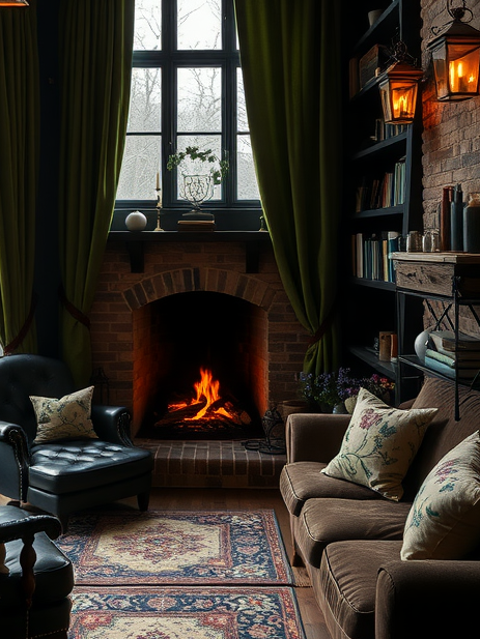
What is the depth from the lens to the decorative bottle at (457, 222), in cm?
331.1
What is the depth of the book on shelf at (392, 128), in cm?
480.1
